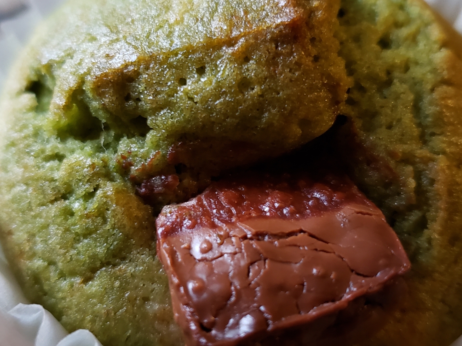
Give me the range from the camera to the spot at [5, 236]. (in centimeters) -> 10.7 centimeters
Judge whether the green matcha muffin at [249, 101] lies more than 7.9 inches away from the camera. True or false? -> False
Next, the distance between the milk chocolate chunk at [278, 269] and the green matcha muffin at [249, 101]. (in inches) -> 0.8 inches
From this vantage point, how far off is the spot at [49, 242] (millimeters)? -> 102 millimeters
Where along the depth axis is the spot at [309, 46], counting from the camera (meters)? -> 0.100 meters
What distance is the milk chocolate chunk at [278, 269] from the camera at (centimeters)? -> 8.7 centimeters
